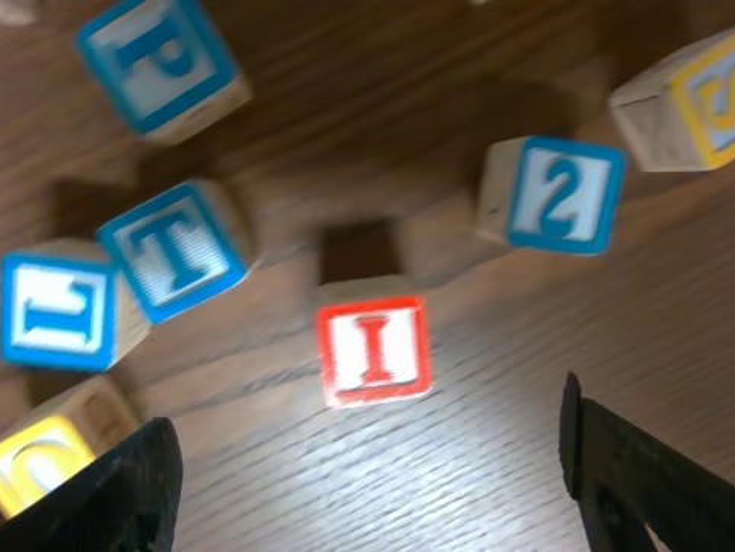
1. Is the separation between the cube at pixel (705, 106) and the tool tip below 7in? Return a boolean.
true
